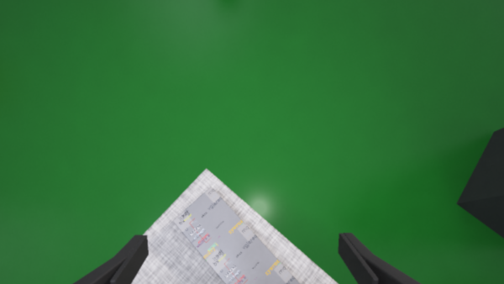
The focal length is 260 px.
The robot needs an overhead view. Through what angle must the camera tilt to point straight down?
23°
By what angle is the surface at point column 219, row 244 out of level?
0°
